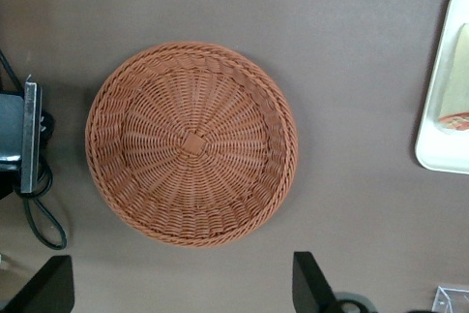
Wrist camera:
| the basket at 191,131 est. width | 0.287 metres. |
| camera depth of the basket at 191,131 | 0.549 metres. |
